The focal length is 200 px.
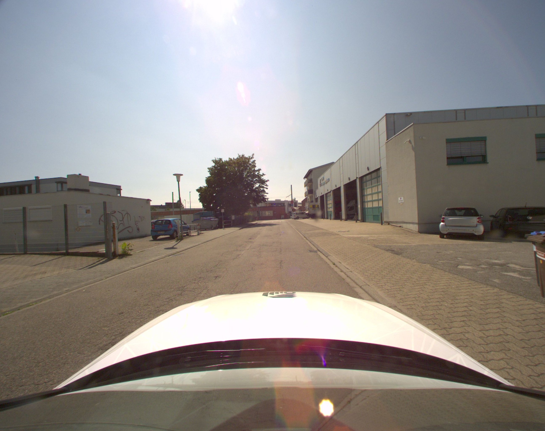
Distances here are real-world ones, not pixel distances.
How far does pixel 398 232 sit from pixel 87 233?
20.2 metres

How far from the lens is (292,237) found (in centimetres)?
1344

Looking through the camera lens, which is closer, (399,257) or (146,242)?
(399,257)

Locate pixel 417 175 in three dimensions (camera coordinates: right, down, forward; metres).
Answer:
(8.78, -2.37, 12.68)

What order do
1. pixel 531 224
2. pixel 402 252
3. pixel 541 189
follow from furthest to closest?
1. pixel 541 189
2. pixel 531 224
3. pixel 402 252

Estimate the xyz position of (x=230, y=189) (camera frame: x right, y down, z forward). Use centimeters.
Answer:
(-791, -420, 3496)

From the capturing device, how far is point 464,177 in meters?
12.6

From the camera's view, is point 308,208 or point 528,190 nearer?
point 528,190

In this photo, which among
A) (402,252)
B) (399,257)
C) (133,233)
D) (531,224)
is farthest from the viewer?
(133,233)

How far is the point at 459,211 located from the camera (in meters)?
11.5

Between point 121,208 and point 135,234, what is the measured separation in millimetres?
2445

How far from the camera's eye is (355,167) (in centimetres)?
2266

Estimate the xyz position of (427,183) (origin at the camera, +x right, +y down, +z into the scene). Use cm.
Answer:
(935, -186, 1263)

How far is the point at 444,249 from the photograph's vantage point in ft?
22.8

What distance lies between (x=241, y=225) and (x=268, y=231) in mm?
14168

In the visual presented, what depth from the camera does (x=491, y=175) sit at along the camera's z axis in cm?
1257

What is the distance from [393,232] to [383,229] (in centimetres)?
116

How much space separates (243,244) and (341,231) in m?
7.30

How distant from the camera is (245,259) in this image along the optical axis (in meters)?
7.09

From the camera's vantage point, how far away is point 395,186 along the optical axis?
1501 cm

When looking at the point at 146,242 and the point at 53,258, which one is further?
the point at 146,242

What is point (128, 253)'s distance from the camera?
9.08 m

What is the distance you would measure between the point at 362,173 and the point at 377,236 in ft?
35.3
